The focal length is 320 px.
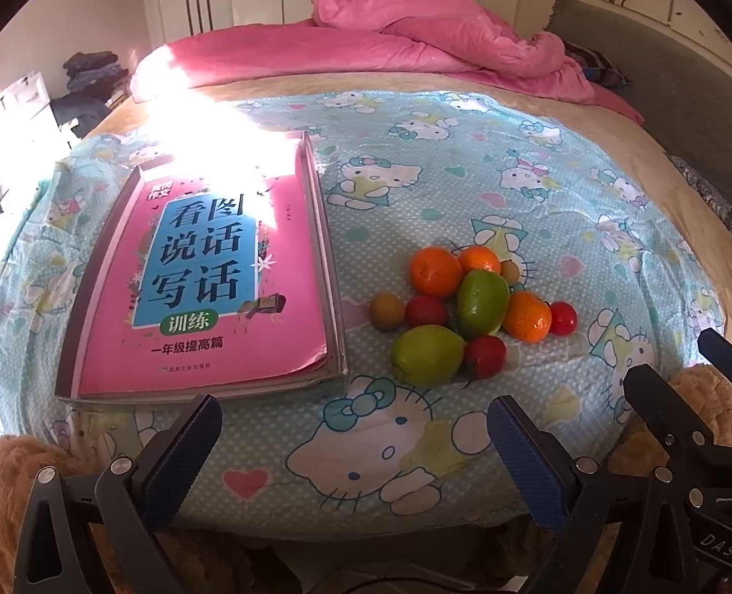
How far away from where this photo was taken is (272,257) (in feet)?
0.828

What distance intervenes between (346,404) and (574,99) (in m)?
1.147

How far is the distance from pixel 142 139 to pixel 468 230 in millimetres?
547

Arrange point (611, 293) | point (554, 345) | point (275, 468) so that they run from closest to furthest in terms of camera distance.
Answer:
point (275, 468)
point (554, 345)
point (611, 293)

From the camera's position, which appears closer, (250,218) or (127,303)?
(127,303)

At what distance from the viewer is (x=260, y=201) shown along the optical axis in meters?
0.295

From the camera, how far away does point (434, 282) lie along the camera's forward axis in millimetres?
232

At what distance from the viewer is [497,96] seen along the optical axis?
605mm

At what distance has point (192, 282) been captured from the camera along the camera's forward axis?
234 mm

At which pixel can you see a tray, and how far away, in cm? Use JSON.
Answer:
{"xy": [332, 309], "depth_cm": 20.7}

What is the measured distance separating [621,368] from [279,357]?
0.285 m

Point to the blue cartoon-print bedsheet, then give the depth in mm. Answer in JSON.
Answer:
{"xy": [466, 170], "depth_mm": 365}

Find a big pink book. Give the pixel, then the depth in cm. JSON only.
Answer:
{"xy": [209, 283], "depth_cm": 23.5}

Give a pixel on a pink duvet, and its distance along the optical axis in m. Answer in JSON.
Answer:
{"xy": [415, 47], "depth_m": 0.617}

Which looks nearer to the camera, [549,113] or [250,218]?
[250,218]

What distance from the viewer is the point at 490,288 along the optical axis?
0.216 m

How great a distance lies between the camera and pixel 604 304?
0.243 m

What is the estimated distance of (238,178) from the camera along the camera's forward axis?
0.319 metres

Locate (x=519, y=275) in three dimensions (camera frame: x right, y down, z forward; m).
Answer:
(0.143, -0.021, 0.270)

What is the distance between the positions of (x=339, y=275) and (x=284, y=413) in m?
0.118

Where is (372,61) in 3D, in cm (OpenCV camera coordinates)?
(2.0, -57.7, 61.8)
